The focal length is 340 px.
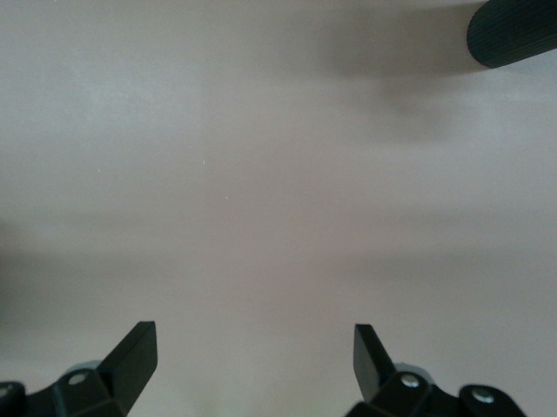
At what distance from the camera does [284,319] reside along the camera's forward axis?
0.599m

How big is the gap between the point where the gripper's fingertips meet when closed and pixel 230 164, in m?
0.408

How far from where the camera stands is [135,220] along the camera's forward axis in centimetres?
56.3

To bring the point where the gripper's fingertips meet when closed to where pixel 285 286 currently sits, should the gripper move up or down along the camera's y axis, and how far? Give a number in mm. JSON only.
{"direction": "down", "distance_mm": 73}

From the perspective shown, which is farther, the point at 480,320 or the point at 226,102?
the point at 480,320

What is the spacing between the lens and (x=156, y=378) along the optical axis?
628 millimetres

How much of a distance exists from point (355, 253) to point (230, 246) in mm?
213

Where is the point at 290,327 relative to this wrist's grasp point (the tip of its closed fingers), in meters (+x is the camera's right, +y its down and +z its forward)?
(0.028, 0.151, 0.439)

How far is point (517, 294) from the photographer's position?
0.586 metres

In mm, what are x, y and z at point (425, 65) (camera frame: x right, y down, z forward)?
(220, -220, 509)

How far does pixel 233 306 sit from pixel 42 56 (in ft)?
1.642

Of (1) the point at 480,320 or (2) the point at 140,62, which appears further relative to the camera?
(1) the point at 480,320

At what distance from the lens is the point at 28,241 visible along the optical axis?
573 millimetres

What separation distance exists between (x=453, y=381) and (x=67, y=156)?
788 mm

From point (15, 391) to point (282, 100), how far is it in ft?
1.571

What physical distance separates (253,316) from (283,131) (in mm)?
325

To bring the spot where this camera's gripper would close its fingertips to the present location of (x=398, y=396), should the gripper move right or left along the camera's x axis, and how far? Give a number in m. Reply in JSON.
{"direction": "right", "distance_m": 0.045}

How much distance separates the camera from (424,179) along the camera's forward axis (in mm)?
545

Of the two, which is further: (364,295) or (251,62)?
(364,295)

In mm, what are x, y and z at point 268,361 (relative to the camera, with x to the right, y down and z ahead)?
(-23, 281, 618)

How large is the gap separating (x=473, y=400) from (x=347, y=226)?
1.552ft

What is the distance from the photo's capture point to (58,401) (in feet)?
0.319

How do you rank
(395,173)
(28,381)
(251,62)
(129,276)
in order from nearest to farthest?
(251,62) → (395,173) → (129,276) → (28,381)

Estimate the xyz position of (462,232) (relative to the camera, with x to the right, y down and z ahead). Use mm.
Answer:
(306, 38, 563)

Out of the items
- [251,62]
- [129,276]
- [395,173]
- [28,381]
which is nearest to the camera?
[251,62]

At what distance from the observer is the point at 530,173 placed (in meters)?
0.542

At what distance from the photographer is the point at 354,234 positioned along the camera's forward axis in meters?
0.566
